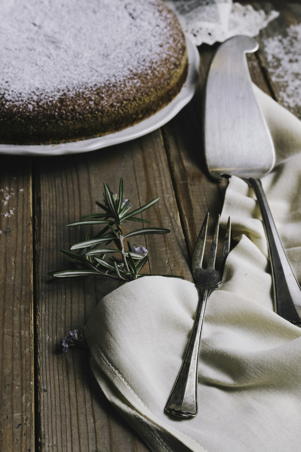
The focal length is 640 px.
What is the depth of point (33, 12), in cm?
56.4
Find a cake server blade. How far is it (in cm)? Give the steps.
Pixel: (235, 116)
Edge pixels: (228, 40), (240, 176)
Span in pixels = sqrt((240 - 228)^2 + (176 - 40)^2) = 137 px
Actual span: about 11.5 cm
Distance from the camera = focal length * actual span / span in pixels = 640 * 11.5 / 137 = 53.7 cm
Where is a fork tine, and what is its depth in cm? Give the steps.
Pixel: (200, 246)
Edge pixels: (193, 277), (207, 213)
Span in pixels = sqrt((207 - 193)^2 + (277 - 213)^2) = 66 px
Actual span: about 4.7 cm
Distance from the camera = focal length * actual span / span in pixels = 640 * 4.7 / 66 = 45.6 cm
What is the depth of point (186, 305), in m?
0.42
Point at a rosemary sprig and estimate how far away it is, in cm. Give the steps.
Pixel: (110, 235)
Edge pixels: (85, 275), (157, 197)
Span in pixels = sqrt((157 - 85)^2 + (275 - 197)^2) = 106 px
Actual span: about 7.5 cm
Distance from the camera = focal length * actual span / span in pixels = 640 * 7.5 / 106 = 45.3 cm
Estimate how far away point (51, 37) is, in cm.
54.2
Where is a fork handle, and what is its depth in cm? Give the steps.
Pixel: (189, 366)
Edge pixels: (179, 416), (206, 287)
Span in pixels = sqrt((206 - 179)^2 + (416 - 287)^2) = 132 px
Actual span: about 8.0 cm
Distance from the camera = focal length * actual span / span in pixels = 640 * 8.0 / 132 = 38.8 cm
